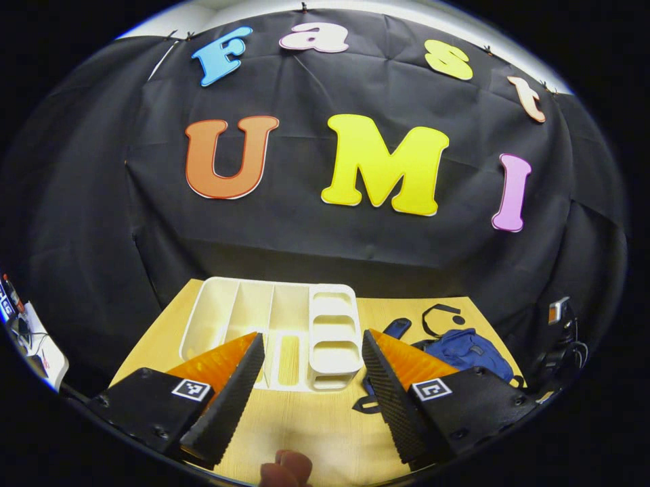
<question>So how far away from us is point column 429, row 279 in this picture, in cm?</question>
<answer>Close to 66.4 cm.</answer>
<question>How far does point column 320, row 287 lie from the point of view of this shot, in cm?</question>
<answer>45.5 cm or so.</answer>
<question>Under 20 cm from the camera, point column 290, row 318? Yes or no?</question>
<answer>No.</answer>
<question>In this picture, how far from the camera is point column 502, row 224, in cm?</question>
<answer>It's 53.6 cm away.</answer>
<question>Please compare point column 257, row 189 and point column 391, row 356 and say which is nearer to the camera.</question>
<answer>Point column 391, row 356, it seems.</answer>
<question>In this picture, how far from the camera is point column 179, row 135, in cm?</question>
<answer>It's about 45.4 cm away.</answer>
